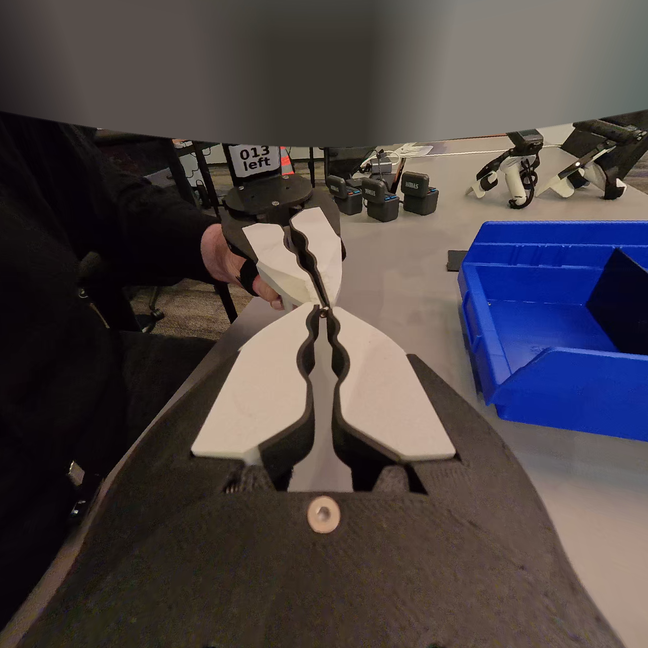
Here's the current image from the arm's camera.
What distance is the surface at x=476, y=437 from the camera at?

6.9 centimeters

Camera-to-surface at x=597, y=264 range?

31.2 centimeters

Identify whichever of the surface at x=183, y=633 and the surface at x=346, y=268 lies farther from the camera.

the surface at x=346, y=268

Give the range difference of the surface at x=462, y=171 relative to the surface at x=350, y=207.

24.3 centimeters

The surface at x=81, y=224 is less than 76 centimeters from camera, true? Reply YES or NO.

YES

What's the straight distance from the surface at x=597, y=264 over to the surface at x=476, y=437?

38.1 centimeters

